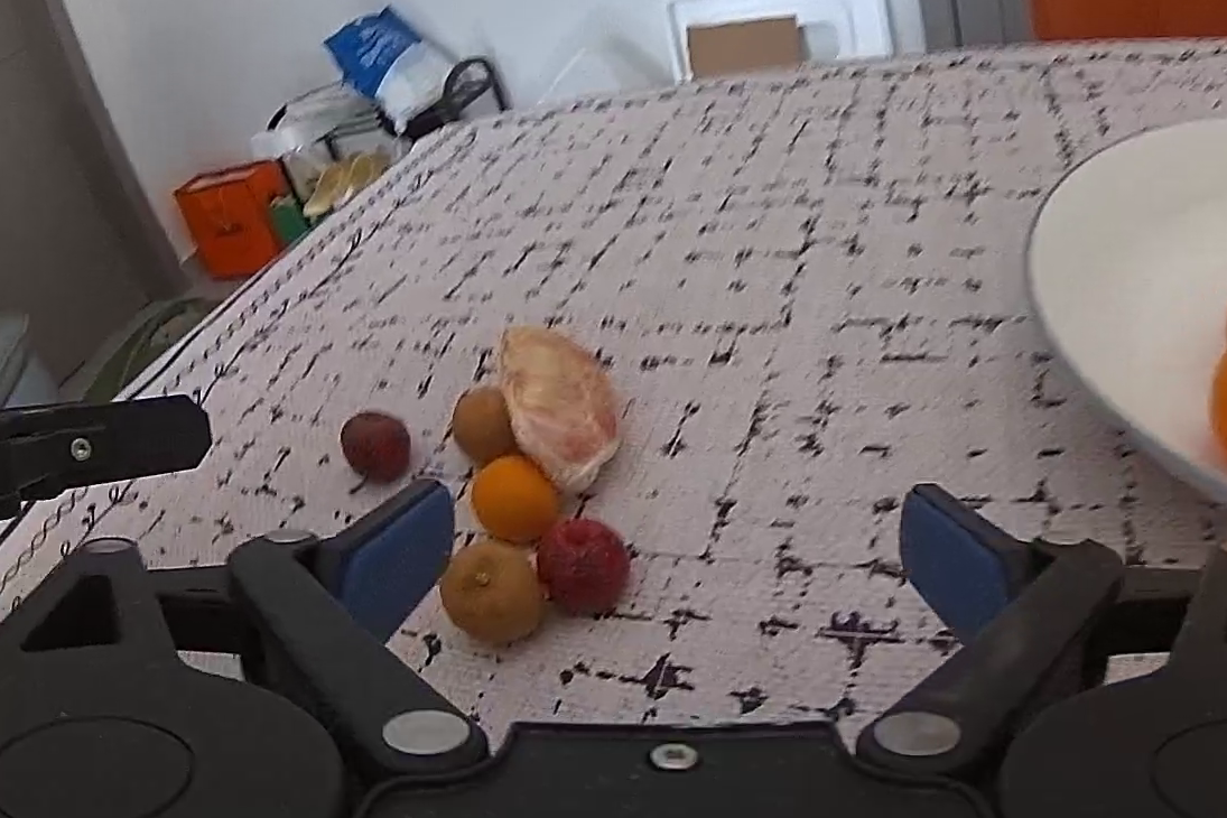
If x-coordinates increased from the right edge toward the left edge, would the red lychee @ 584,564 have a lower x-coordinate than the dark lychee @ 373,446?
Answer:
yes
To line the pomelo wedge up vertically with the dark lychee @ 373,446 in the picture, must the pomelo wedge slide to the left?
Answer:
yes
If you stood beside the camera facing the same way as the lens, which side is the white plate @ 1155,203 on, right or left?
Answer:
right
